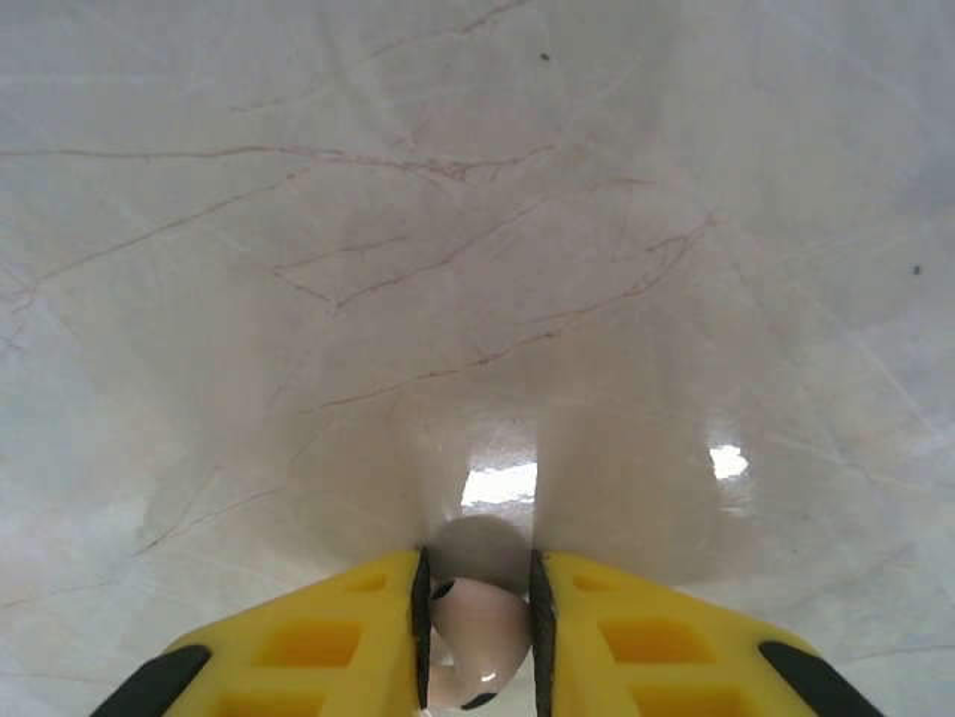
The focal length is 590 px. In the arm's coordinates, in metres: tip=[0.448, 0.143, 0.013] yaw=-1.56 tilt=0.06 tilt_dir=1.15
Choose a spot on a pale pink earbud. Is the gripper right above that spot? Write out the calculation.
Pale pink earbud: at (485, 628)
Going straight down, the gripper lands at: (479, 581)
Error right in the picture ~ 0.002 m
Error up in the picture ~ -0.001 m
Picture right, in the arm's axes = (cos(yaw), sin(yaw)) = (cos(-1.56), sin(-1.56)) = (0.011, -1.000)
Picture up, in the arm's axes = (-sin(yaw), cos(yaw)) = (1.000, 0.011)
Move = error right * picture right + error up * picture up = 0.002 * (0.011, -1.000) + (-0.001) * (1.000, 0.011) = (-0.001, -0.002) m
New position = tip + move = (0.448, 0.143) + (-0.001, -0.002) = (0.447, 0.141) m
Distance to move = sqrt((-0.001)**2 + (-0.002)**2) = 0.002 m
Lined up (within 0.02 m)? 0.002 < 0.02, so yes
